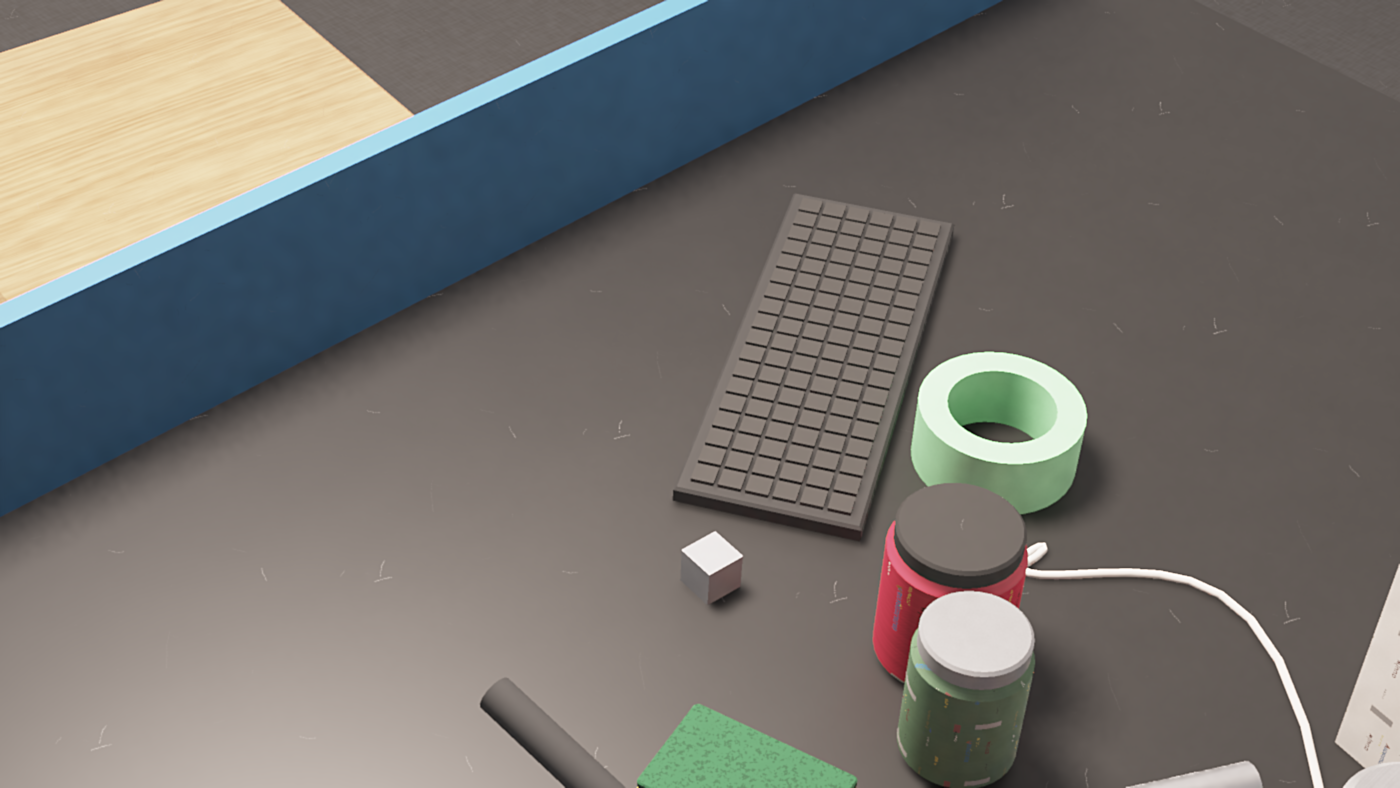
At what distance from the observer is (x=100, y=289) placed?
1394 mm

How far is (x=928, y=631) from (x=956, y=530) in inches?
3.18

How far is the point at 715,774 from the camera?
1.25m

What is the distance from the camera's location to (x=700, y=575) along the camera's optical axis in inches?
54.77

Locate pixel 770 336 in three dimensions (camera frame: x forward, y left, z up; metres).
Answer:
(1.582, -0.051, 0.042)

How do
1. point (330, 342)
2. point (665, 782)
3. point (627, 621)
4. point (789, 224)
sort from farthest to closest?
point (789, 224) > point (330, 342) > point (627, 621) > point (665, 782)

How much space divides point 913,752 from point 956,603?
9.6 centimetres

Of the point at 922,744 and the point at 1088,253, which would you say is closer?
the point at 922,744

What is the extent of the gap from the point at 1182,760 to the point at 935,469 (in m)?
0.27

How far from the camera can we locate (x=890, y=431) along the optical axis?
151.6 cm

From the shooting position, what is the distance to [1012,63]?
1908mm

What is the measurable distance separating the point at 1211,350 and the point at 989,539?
40.0cm

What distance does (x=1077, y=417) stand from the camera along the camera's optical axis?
1481 millimetres

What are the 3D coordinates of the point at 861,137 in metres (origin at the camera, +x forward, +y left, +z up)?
(1.811, -0.135, 0.214)

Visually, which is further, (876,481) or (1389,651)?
(876,481)

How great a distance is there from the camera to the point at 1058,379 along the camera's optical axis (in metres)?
1.51

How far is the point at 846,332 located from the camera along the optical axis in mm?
1589
